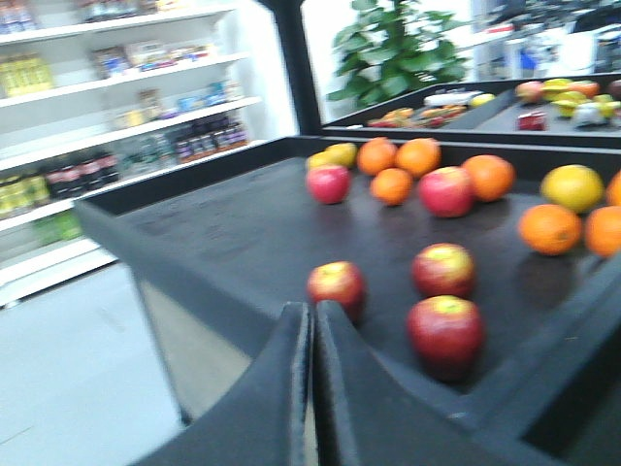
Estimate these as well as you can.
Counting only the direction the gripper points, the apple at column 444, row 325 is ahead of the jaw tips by 30.3 cm.
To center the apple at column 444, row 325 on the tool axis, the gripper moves 13.7 cm right and 19.8 cm down.
